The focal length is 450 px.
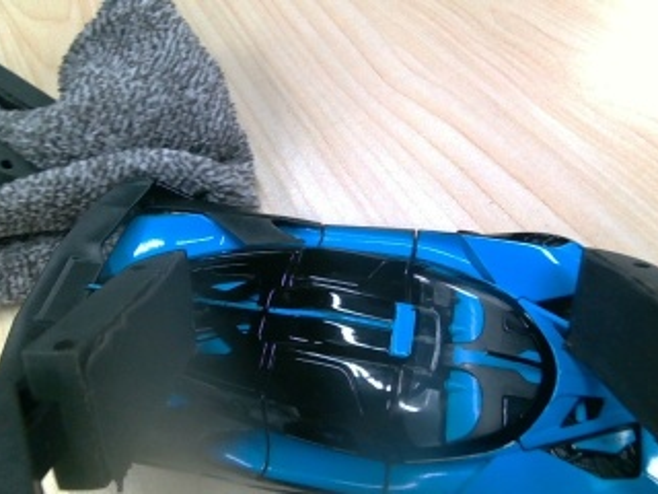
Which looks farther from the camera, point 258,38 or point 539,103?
point 258,38

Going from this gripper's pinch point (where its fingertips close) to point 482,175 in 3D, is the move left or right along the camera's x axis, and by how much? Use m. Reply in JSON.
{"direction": "right", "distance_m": 0.039}

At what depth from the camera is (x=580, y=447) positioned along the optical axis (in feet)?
0.28

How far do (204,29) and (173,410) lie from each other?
19.6 centimetres

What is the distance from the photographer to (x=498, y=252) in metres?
0.10

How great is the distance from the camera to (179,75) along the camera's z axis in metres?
0.14

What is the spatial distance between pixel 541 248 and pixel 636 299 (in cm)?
3.5

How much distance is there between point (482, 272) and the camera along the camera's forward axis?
0.10 metres

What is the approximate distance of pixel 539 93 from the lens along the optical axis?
166 mm

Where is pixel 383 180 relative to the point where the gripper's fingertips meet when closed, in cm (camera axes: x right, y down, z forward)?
(0.7, -3.0, 4.2)

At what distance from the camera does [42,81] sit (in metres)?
0.21

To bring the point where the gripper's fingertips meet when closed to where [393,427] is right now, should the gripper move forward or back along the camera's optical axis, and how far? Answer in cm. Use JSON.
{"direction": "back", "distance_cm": 2.5}

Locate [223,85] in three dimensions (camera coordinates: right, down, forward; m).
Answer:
(-0.033, -0.051, 0.142)

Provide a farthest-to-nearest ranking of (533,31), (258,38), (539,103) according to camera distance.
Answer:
(258,38), (533,31), (539,103)

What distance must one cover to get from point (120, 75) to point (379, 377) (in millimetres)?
115

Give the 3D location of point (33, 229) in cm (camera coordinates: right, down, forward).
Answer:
(-8.5, -0.5, 13.1)

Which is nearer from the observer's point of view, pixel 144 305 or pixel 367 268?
pixel 144 305

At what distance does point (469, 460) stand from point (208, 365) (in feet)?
0.18

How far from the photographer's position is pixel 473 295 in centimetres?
10.0

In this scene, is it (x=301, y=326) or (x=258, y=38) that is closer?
(x=301, y=326)

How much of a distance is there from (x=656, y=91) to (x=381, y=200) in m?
0.11

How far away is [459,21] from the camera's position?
0.643 feet

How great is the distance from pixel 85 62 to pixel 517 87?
0.492 ft

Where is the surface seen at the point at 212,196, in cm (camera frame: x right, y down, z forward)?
(-3.3, -1.4, 12.9)

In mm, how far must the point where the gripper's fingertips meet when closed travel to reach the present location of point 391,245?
8

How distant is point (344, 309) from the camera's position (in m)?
0.10

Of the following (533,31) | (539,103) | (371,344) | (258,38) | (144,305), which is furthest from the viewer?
(258,38)
